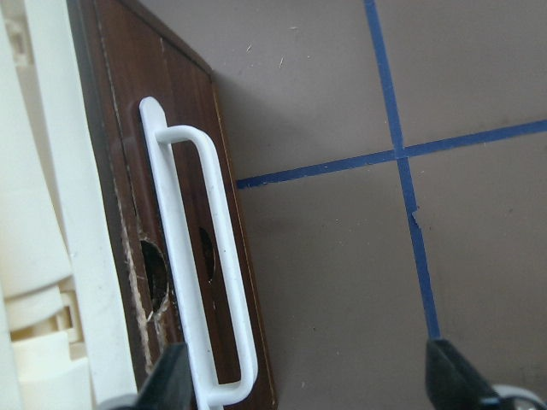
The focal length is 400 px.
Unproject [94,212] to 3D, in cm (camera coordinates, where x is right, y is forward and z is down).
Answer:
(-8.2, 18.0, 0.3)

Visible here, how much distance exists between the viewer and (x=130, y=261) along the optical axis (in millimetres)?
190

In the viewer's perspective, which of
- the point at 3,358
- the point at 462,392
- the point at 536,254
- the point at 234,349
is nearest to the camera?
the point at 462,392

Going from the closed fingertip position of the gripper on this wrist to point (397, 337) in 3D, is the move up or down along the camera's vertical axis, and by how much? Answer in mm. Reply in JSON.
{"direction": "down", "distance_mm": 64}

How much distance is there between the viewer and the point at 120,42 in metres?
0.221

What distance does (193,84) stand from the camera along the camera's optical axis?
331 millimetres

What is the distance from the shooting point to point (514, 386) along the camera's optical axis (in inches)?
13.71

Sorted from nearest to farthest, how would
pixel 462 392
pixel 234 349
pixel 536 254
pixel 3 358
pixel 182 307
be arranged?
pixel 462 392, pixel 3 358, pixel 182 307, pixel 234 349, pixel 536 254

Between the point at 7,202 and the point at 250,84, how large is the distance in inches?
10.90

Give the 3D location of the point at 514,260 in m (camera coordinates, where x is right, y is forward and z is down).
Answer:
(0.210, 0.346, 0.047)

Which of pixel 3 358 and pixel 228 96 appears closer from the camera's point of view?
pixel 3 358

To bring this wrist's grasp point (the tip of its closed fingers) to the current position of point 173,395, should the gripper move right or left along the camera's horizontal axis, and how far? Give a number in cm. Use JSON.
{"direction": "left", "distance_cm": 4.4}

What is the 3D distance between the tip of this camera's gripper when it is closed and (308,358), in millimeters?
243

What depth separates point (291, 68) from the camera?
38.2 centimetres

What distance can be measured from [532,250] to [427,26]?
21.9 cm

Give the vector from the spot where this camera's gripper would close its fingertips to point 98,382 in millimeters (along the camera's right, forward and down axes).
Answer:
(-86, 6, 16)

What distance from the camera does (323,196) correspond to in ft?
1.241

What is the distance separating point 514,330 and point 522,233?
86 mm

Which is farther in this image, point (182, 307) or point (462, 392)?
point (182, 307)

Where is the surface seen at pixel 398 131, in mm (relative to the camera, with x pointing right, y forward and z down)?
(113, 363, -68)

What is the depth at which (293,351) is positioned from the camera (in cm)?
38.7

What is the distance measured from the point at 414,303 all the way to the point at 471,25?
254mm

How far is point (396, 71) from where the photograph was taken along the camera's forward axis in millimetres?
362

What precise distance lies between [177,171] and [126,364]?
0.130 metres

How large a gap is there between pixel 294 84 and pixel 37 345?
305mm

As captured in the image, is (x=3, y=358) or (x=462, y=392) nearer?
(x=462, y=392)

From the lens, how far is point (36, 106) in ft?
0.540
